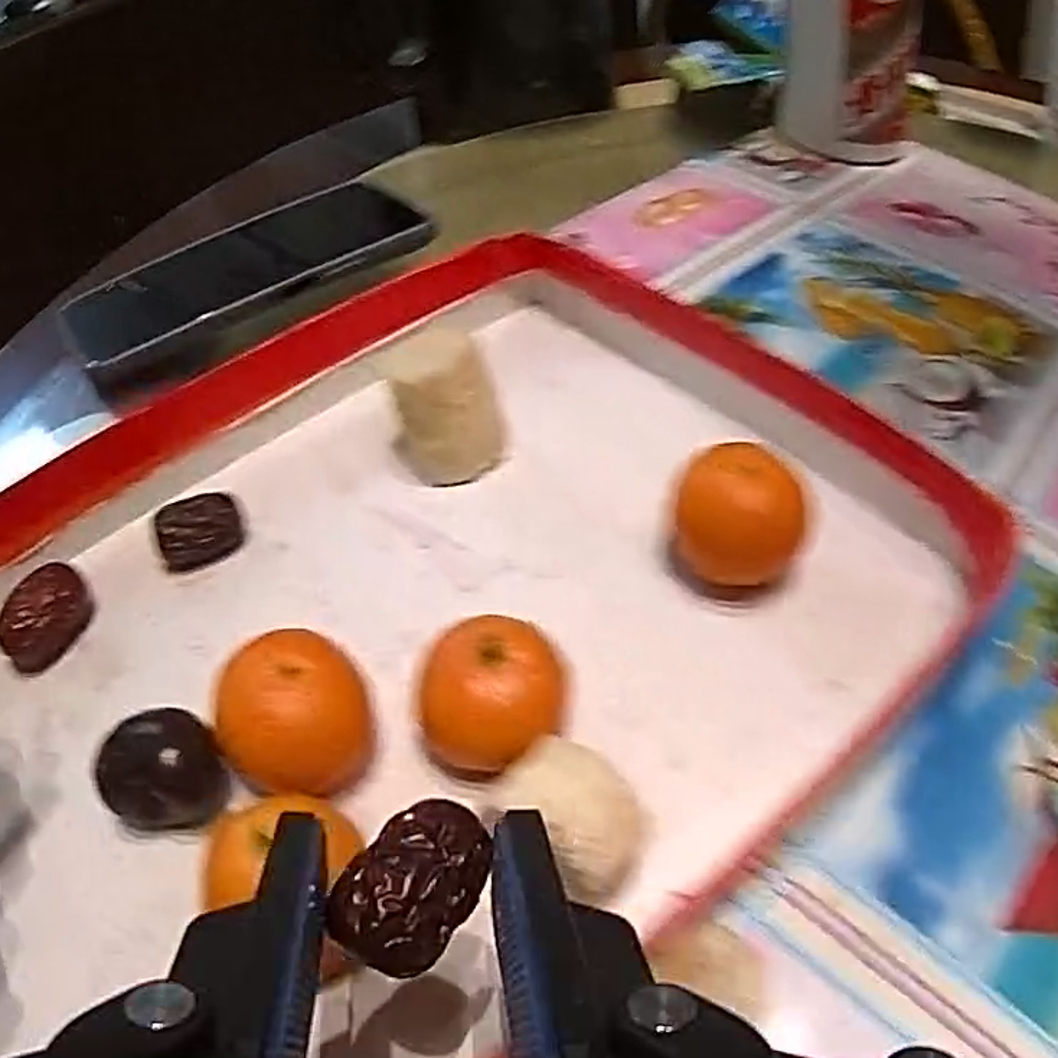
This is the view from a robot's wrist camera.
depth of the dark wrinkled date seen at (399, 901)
112 millimeters
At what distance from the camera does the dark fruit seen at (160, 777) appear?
183 millimeters
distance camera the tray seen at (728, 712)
196 millimeters
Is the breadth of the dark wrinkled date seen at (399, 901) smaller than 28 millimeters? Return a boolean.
true
